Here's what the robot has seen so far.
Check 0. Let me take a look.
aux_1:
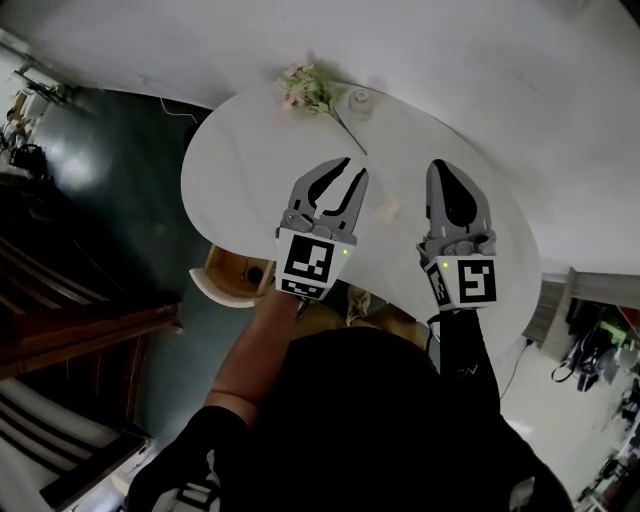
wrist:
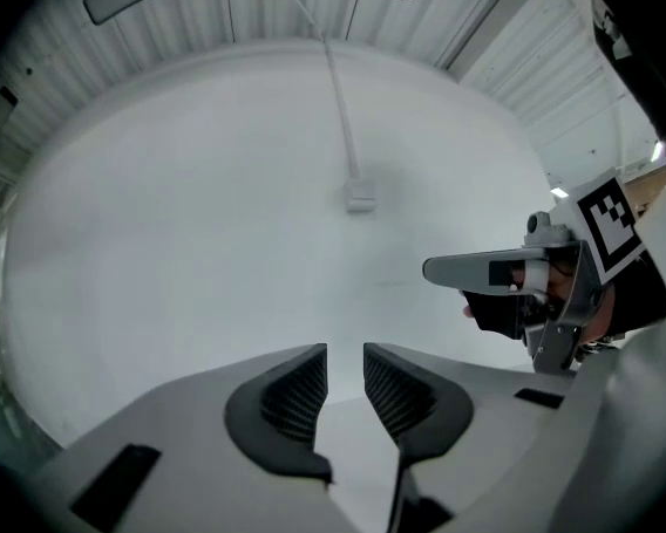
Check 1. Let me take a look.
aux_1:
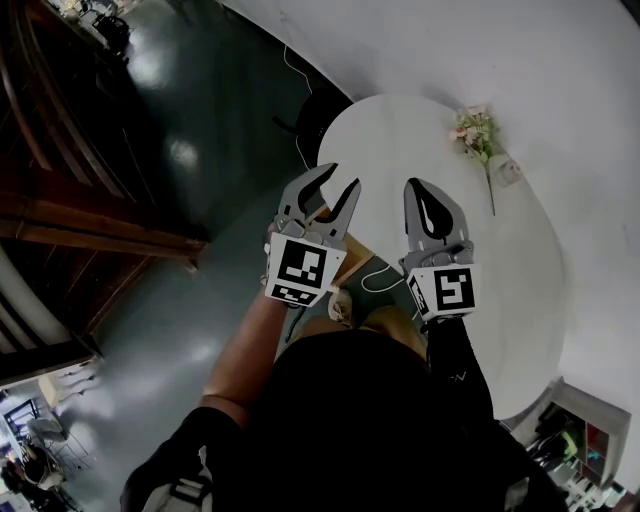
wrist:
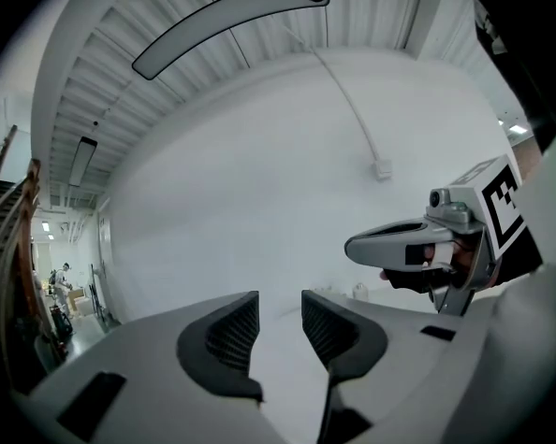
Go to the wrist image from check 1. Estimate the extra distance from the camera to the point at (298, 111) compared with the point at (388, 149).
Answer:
around 5.0 in
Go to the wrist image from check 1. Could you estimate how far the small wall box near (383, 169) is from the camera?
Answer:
around 22.0 in
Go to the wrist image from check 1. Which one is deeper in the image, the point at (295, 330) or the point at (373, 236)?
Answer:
the point at (295, 330)
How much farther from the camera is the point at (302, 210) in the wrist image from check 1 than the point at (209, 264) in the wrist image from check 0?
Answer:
10.9 in
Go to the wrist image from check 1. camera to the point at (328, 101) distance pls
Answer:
around 26.4 in
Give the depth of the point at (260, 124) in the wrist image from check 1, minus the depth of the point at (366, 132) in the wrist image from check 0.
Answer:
9.4 in
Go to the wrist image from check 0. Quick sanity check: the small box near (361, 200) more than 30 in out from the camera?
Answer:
no
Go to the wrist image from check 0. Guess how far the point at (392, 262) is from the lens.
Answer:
around 19.5 in
